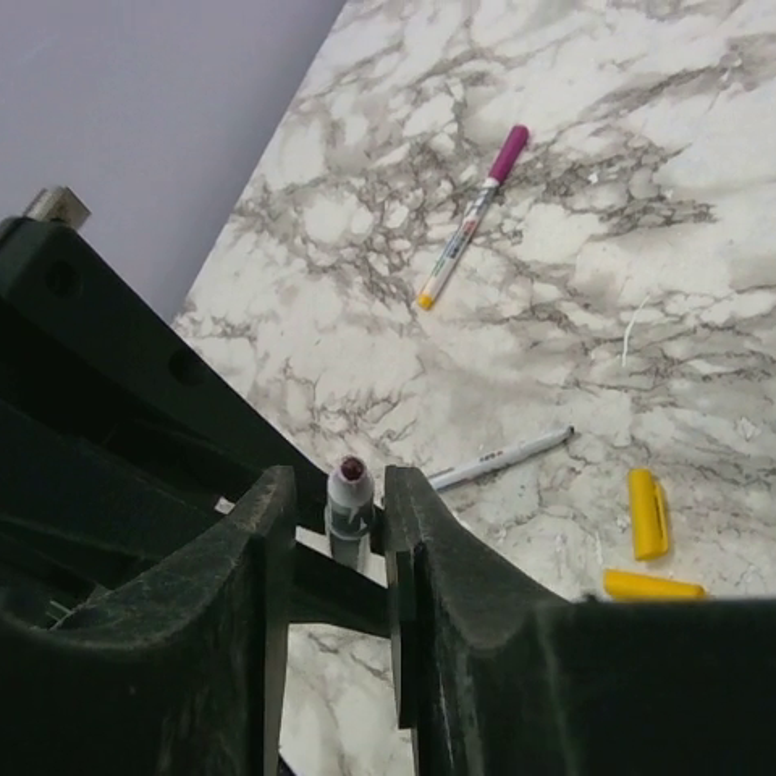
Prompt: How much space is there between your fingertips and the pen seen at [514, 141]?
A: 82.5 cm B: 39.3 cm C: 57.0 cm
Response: B

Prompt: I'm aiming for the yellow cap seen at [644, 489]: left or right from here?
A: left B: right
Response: B

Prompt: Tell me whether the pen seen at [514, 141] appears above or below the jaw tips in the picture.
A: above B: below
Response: A

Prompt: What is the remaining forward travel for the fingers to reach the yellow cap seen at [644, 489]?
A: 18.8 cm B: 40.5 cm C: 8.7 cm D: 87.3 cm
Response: C

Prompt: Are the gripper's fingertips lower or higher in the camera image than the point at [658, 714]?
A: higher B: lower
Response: A

